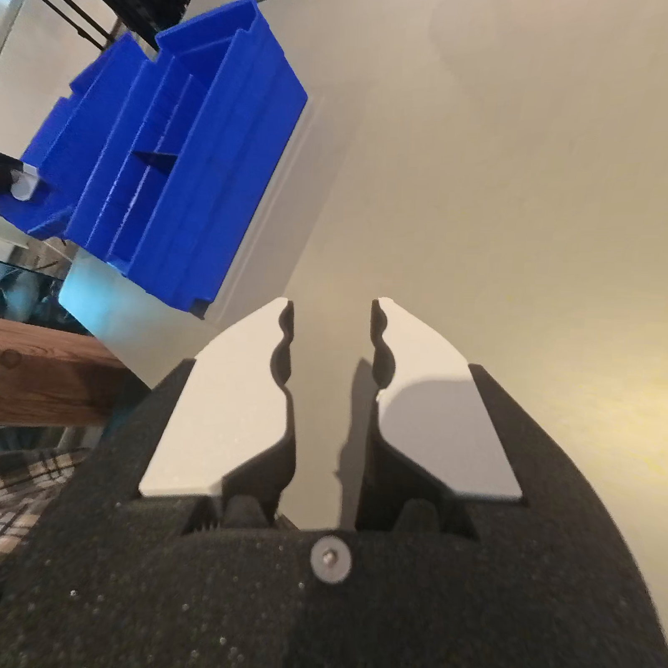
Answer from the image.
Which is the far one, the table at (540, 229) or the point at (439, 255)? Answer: The point at (439, 255)
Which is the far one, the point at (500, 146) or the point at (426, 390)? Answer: The point at (500, 146)
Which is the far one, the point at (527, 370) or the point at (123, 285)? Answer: The point at (123, 285)
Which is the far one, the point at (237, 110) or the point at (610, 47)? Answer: The point at (237, 110)
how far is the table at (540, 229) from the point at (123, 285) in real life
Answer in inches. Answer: 21.9 inches
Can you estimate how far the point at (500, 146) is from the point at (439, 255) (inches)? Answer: 3.5 inches
